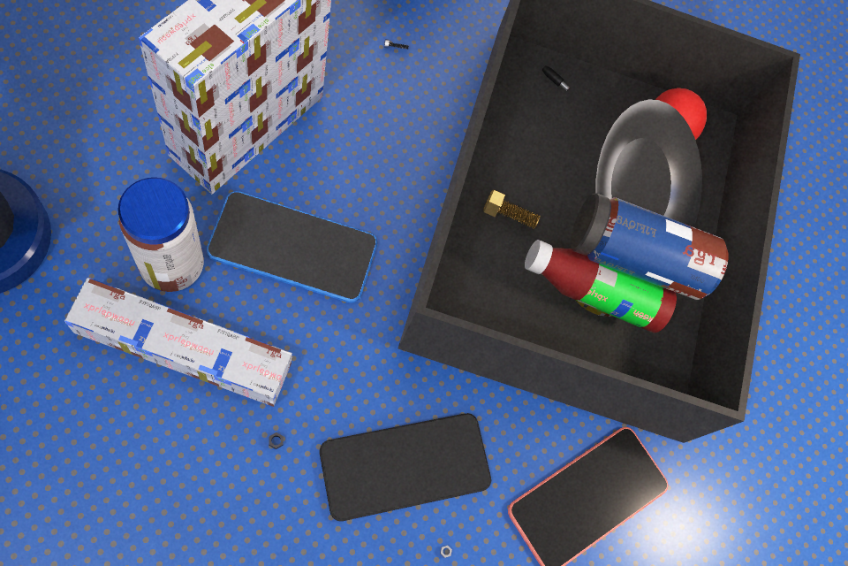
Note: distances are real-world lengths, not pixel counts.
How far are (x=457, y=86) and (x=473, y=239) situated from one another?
0.602 feet

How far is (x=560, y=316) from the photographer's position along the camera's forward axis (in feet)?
2.891

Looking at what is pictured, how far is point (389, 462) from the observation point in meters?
0.800

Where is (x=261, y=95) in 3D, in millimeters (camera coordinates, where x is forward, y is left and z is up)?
(795, 150, 172)

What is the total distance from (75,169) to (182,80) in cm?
23.1

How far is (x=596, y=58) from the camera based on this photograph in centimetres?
98.0

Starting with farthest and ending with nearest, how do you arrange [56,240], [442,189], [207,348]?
[442,189], [56,240], [207,348]

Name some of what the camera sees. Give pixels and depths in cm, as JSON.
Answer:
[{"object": "plug", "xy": [555, 77], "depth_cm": 96.5}, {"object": "bolt", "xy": [509, 210], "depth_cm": 89.2}]

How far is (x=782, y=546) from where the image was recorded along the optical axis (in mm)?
841

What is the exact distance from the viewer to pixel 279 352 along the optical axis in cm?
78.5

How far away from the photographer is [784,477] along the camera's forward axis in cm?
86.5

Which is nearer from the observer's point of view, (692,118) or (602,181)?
(602,181)

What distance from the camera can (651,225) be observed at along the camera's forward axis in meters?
0.768

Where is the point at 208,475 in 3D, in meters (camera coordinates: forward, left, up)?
(0.779, 0.194, -0.173)

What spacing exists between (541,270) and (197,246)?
316 millimetres

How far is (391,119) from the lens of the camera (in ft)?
3.048

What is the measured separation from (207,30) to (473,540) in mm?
503

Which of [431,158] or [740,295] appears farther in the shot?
[431,158]
